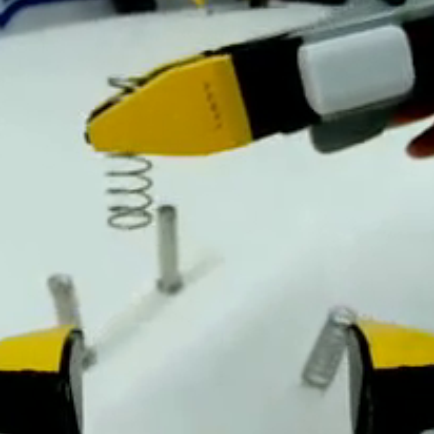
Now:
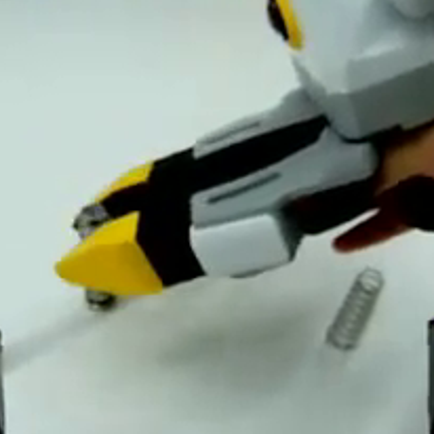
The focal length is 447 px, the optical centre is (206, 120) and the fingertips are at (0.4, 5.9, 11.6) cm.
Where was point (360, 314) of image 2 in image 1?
[333, 351]
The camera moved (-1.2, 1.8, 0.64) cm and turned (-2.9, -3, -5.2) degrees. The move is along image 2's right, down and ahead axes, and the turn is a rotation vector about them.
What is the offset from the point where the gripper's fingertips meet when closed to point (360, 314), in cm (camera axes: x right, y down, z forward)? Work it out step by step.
In image 1: (333, 351)
Lens distortion: too large to triangulate
Depth ~ 20.2 cm
Right of the camera ~ 7.8 cm
Down from the camera ~ 9.8 cm
From the fingertips = (right, down, depth) - fingertips = (7.8, 9.8, 20.2) - (0.4, 5.9, 11.6) = (7.4, 3.9, 8.6) cm
Would closing now pinch that exact spot? no
